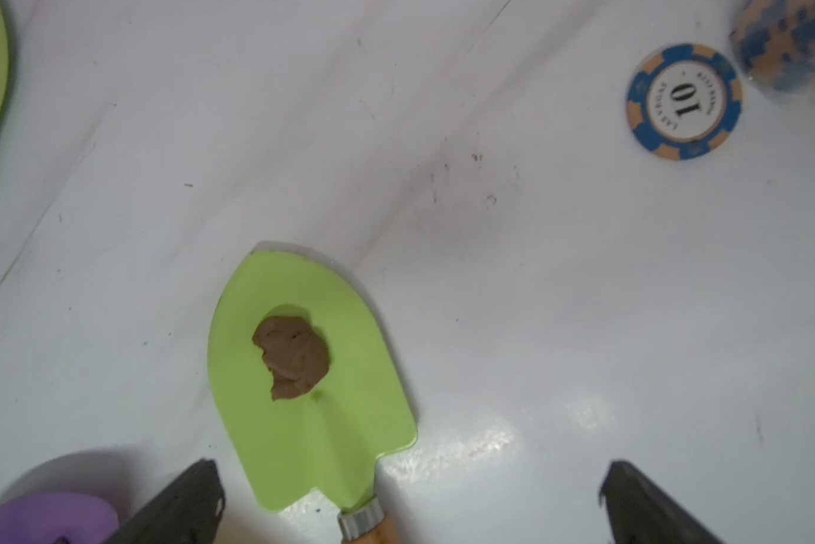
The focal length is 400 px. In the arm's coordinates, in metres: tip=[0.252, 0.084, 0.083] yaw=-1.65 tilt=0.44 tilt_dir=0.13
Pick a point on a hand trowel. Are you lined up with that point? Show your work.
Hand trowel: pixel (312, 441)
Spot straight below the gripper: (427, 385)
Offset right in the picture ≈ -0.048 m
Offset up in the picture ≈ -0.022 m
Picture right, in the arm's axes = (cos(yaw), sin(yaw)) = (cos(-1.65), sin(-1.65)) = (-0.079, -0.997)
Picture up, in the arm's axes = (-sin(yaw), cos(yaw)) = (0.997, -0.079)
Move = offset right × picture right + offset up × picture up = -0.048 × (-0.079, -0.997) + (-0.022) × (0.997, -0.079) = (-0.018, 0.050) m
New position = tip + move = (0.252, 0.084) + (-0.018, 0.050) = (0.234, 0.134) m
Length of the move = √((-0.018)² + 0.050²) = 0.053 m
Lined up (within 0.02 m)? 0.053 ≥ 0.02, so no
